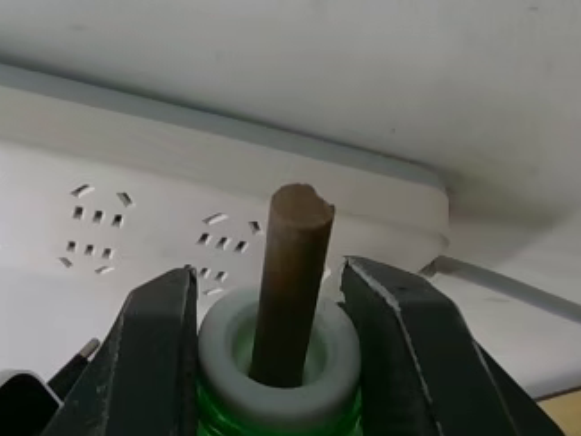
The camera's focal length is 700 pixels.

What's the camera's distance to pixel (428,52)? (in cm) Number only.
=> 19.8
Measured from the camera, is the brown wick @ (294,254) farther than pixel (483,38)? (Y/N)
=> N
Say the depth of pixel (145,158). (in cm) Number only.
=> 21.4
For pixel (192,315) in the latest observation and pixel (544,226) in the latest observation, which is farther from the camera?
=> pixel (544,226) in the latest observation
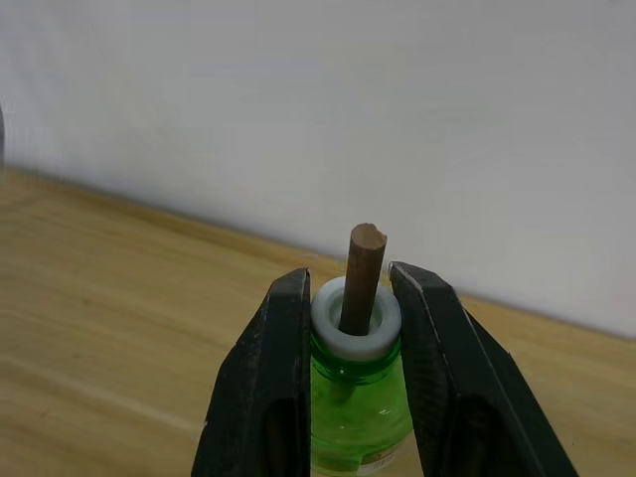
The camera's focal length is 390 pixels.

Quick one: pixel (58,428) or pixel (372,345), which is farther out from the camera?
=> pixel (58,428)
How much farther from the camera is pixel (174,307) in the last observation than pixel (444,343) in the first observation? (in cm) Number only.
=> 10.4
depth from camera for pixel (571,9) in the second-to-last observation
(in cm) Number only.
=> 18.1
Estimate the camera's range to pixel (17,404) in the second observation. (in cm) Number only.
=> 14.4
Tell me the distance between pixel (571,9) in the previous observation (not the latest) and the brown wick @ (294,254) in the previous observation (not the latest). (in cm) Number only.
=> 13.6
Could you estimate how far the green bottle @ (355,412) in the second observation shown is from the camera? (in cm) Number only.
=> 9.0
